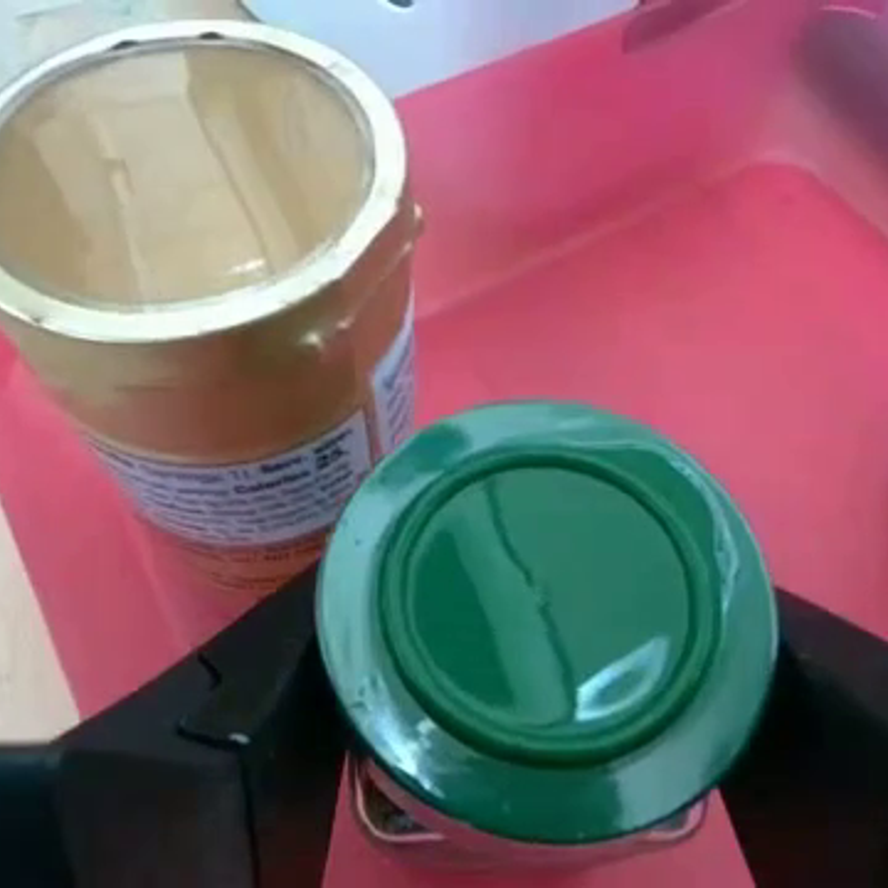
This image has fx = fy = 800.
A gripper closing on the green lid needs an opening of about 4.1 cm.
